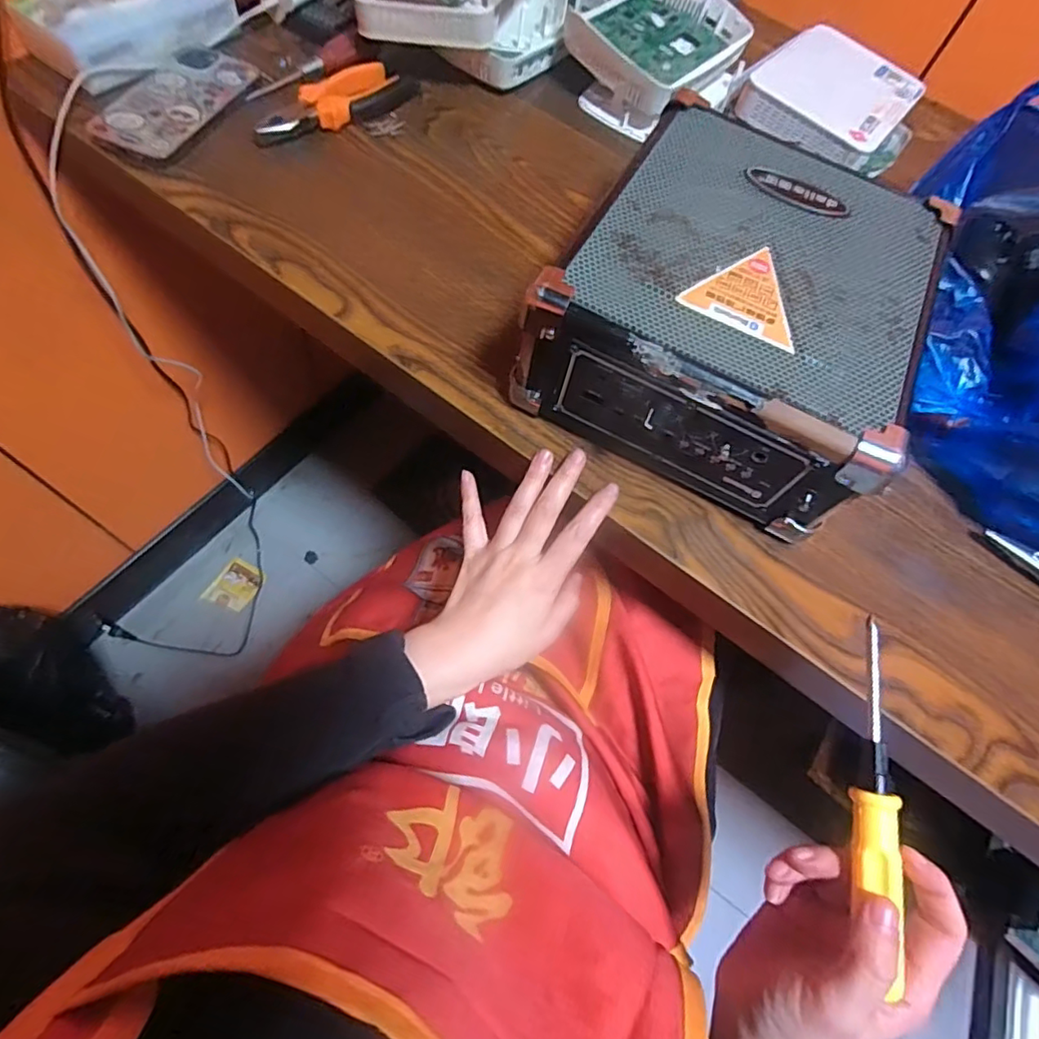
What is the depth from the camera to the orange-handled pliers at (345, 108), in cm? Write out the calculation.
Opposite edges: (254, 131), (417, 82)
Actual span parallel to the image plane ≈ 14.3 cm
Apparent span = √((417 - 254)² + (131 - 82)²) = 170 px
Focal length ≈ 560 px
Depth = focal length · actual span / apparent span = 560 · 14.3 / 170 = 47.1 cm
